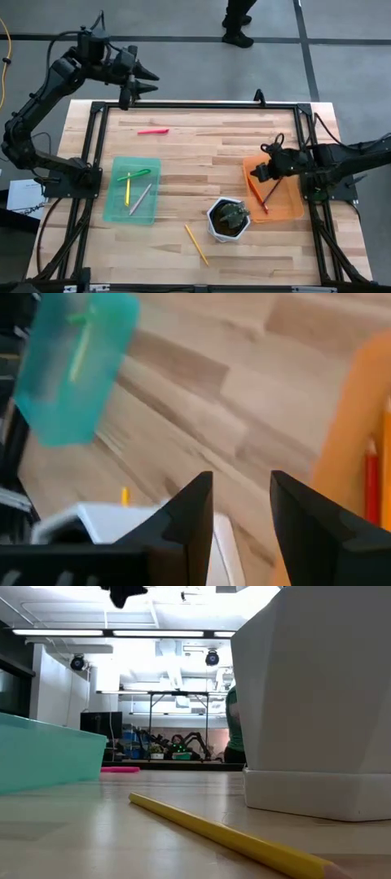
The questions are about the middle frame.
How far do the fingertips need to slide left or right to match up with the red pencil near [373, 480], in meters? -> Right by 0.099 meters.
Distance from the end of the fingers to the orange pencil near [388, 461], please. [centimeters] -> 14.1 centimeters.
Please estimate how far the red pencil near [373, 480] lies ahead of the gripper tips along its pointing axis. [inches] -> 3.4 inches.
